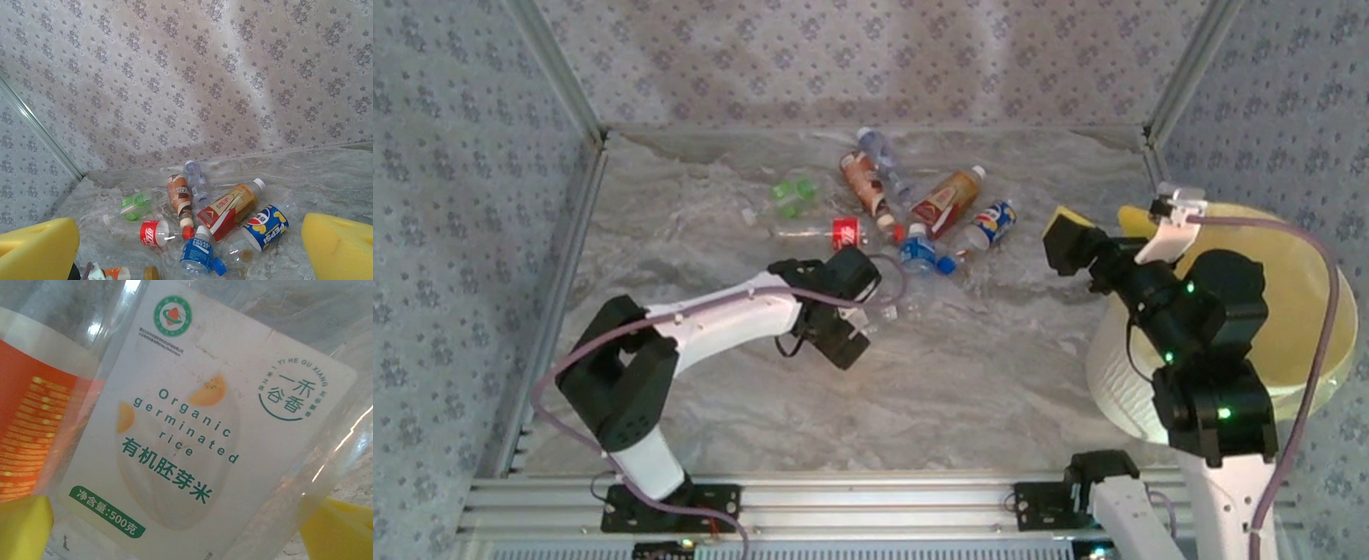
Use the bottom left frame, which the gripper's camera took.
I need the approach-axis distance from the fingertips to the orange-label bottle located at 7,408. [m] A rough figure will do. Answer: 0.01 metres
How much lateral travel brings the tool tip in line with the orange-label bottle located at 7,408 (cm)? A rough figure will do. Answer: 6 centimetres to the left
